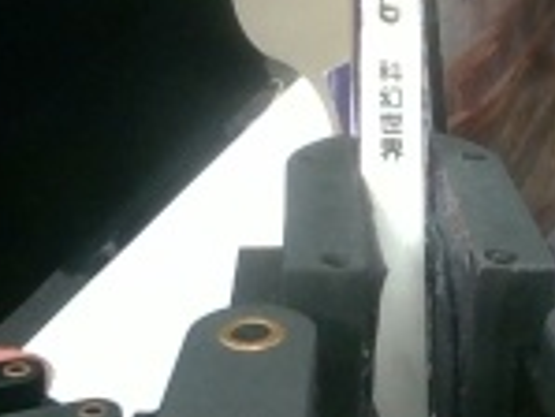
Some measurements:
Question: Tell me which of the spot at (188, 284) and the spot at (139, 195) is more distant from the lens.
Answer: spot at (139, 195)

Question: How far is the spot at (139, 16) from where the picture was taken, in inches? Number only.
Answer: 50.5

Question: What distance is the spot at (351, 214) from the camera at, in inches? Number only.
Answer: 3.4

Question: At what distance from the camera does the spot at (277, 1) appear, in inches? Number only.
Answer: 15.3

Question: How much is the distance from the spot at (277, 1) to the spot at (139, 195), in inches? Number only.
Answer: 38.6

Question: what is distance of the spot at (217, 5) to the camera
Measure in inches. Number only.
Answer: 54.7

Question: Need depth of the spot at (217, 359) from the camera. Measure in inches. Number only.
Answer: 2.7

